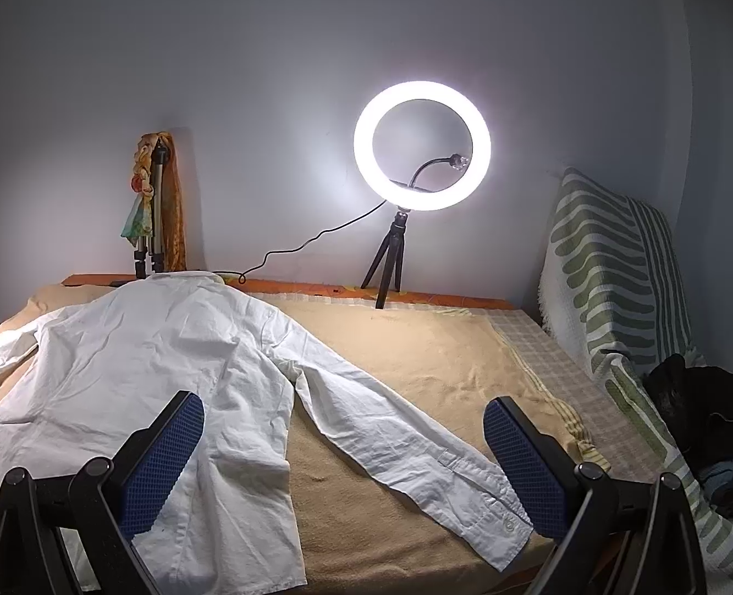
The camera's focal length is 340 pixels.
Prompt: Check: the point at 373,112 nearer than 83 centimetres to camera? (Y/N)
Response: Y

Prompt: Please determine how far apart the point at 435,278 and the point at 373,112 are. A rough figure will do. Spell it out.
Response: forty-three centimetres

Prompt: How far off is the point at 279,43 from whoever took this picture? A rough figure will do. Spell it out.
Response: fifty-three centimetres

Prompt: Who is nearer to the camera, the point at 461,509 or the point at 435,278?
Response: the point at 461,509

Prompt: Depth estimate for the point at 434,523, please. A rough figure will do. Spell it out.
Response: twenty-eight centimetres

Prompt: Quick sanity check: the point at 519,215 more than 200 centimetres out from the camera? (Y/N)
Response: N

